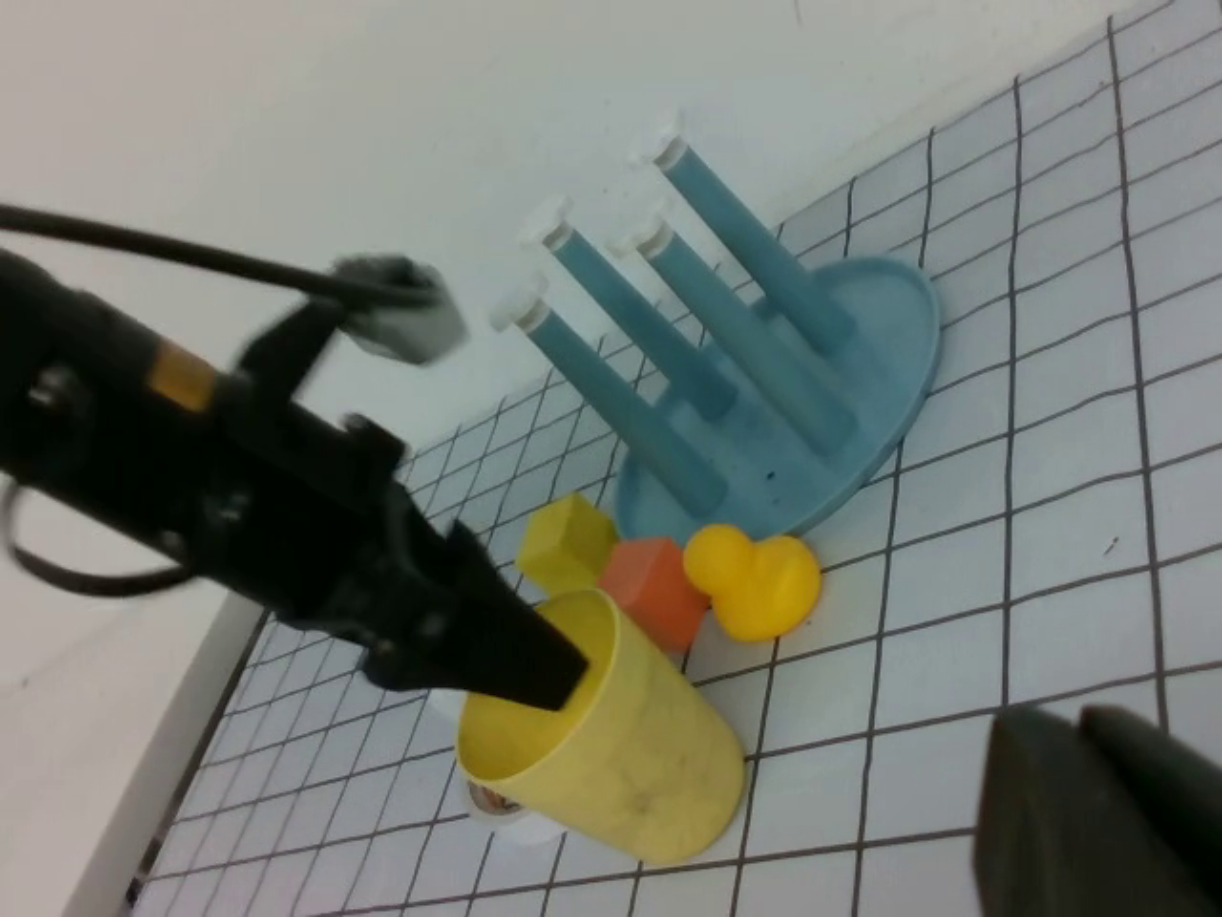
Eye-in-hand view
camera-to-orange block distance: 402 mm.
the yellow duck breadth: 36 mm.
farther from viewpoint the yellow duck vs the yellow cube: The yellow cube.
point-to-point distance the yellow duck at <760, 587>–the orange block at <642, 577>: 45 mm.
